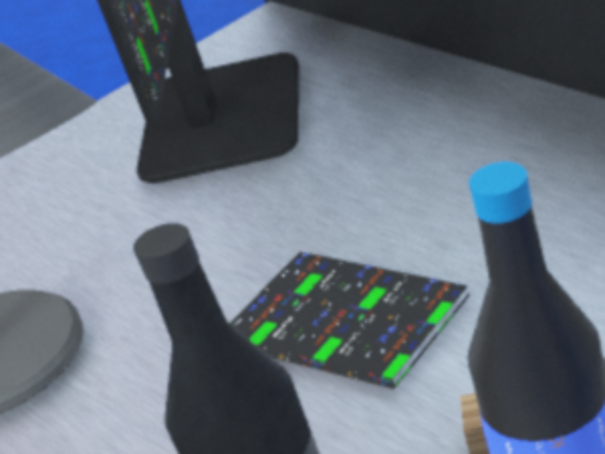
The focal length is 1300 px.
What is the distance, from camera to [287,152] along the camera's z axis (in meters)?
1.348

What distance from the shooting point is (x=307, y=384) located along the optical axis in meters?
1.041

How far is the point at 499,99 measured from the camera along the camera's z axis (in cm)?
133.1

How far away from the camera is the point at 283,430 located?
0.733 meters

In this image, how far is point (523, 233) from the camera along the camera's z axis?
660 mm

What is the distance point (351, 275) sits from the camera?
1129 mm

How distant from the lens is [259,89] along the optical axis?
4.790 feet

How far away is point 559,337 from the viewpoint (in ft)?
2.243
